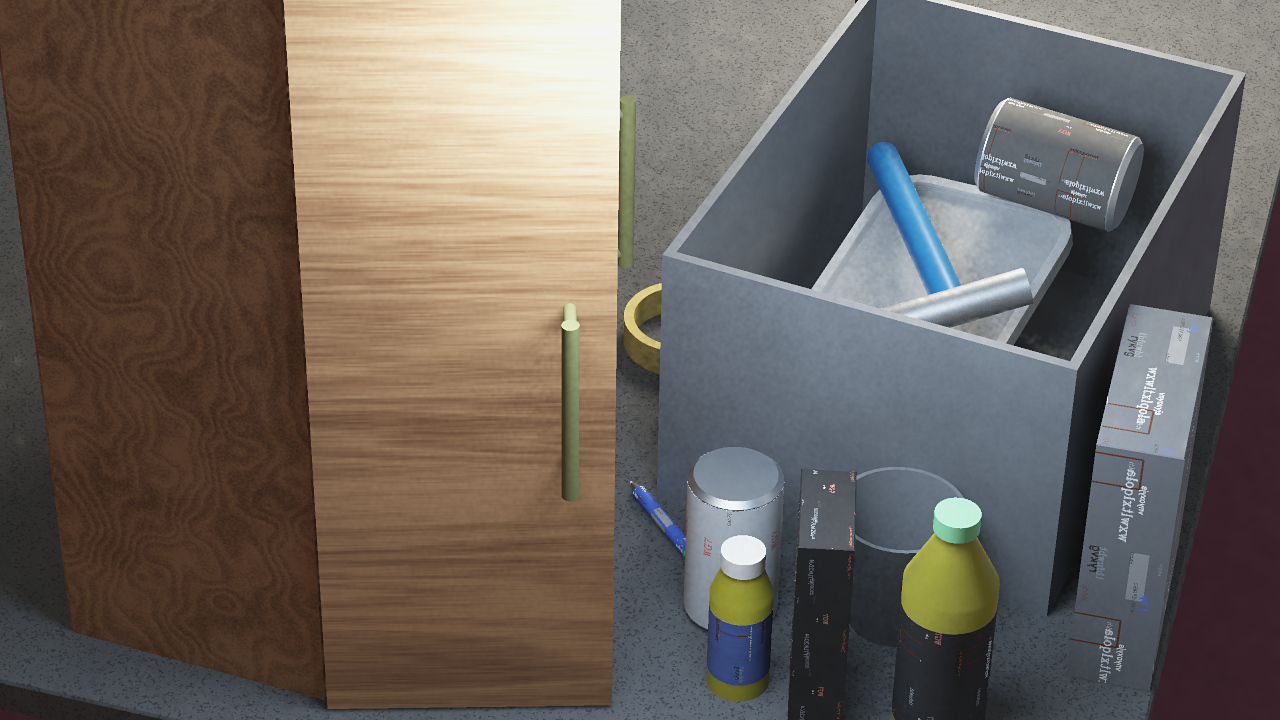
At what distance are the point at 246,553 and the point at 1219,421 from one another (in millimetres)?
769

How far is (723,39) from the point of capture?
112.83 inches

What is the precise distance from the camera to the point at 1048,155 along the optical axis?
7.881ft

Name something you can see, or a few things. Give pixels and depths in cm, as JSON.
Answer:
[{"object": "hammer", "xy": [933, 259], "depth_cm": 233.5}, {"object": "pen", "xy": [659, 516], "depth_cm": 234.0}]

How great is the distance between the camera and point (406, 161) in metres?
1.916

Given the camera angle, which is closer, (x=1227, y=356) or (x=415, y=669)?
(x=415, y=669)

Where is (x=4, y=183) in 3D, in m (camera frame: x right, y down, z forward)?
(-0.524, -0.146, 2.675)

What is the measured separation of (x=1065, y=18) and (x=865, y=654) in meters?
0.862

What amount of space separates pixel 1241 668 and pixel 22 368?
4.822 ft

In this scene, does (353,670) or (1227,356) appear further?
(1227,356)

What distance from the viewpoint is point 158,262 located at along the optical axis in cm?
201.4

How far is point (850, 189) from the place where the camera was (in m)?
2.598

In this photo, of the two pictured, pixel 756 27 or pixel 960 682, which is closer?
pixel 960 682

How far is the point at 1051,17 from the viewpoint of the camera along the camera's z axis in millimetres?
2903

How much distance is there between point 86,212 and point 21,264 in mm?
596

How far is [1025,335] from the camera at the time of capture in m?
2.527

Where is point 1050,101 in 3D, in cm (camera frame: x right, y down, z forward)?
(31.8, -20.0, 250.9)

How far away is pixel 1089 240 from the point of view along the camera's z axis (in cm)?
256.8
